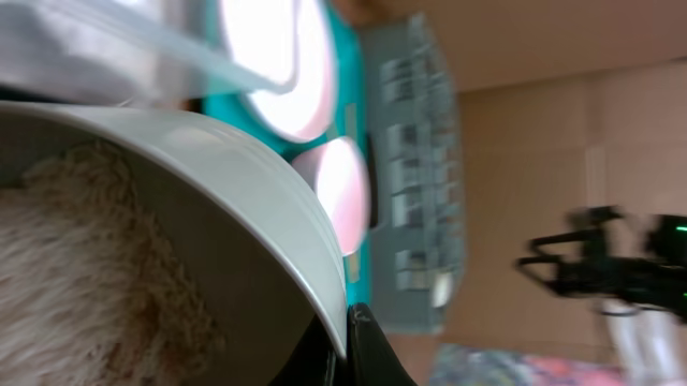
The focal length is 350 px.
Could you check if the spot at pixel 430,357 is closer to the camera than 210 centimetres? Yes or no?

Yes.

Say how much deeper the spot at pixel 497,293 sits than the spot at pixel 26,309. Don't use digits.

Ninety-five centimetres.

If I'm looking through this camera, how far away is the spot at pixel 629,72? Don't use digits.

Ninety-six centimetres.

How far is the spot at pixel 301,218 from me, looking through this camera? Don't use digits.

Nine centimetres.

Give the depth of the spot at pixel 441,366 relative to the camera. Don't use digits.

One hundred ten centimetres.

